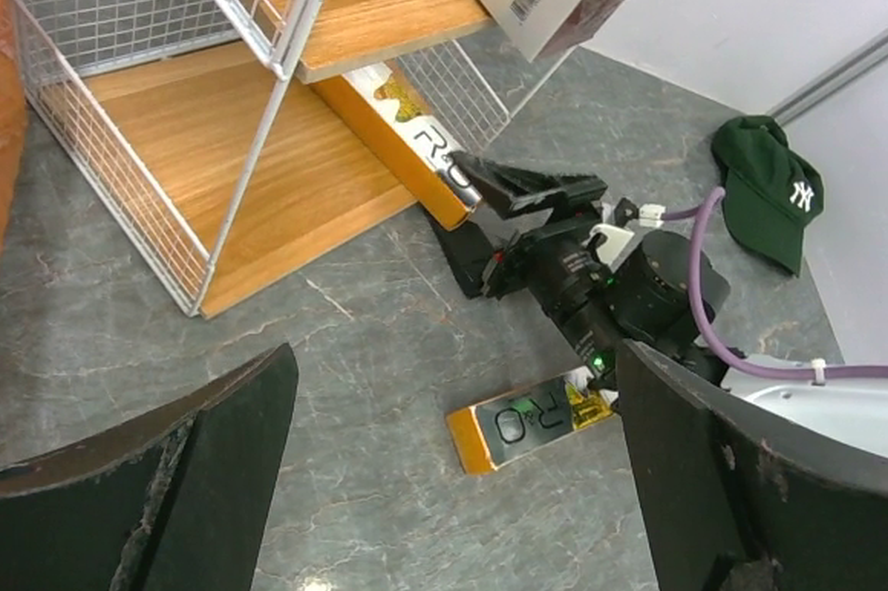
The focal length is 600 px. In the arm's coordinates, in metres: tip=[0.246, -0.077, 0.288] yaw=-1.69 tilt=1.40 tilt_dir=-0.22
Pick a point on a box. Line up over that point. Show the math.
Box: pixel (372, 98)
Going straight down, the gripper lands at: (233, 508)
Error right in the image ≈ 0.044 m
Error up in the image ≈ 0.308 m
Image right, in the arm's axes = (cos(yaw), sin(yaw)) = (cos(-1.69), sin(-1.69)) = (-0.119, -0.993)
Image up, in the arm's axes = (-sin(yaw), cos(yaw)) = (0.993, -0.119)
Move = error right × image right + error up × image up = 0.044 × (-0.119, -0.993) + 0.308 × (0.993, -0.119) = (0.301, -0.080) m
Goal = tip + move = (0.246, -0.077) + (0.301, -0.080) = (0.547, -0.157) m
Distance to move = √(0.301² + (-0.080)²) = 0.311 m
Lined up before the move (within 0.02 m)? 0.311 ≥ 0.02, so no
